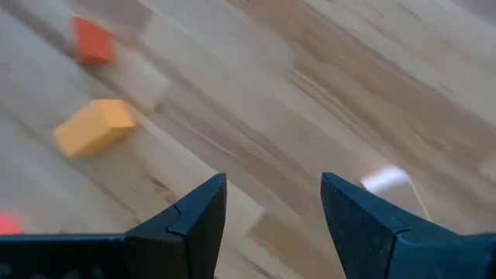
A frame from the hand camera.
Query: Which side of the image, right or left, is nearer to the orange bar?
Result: left
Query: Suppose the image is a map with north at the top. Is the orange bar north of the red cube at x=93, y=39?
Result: no
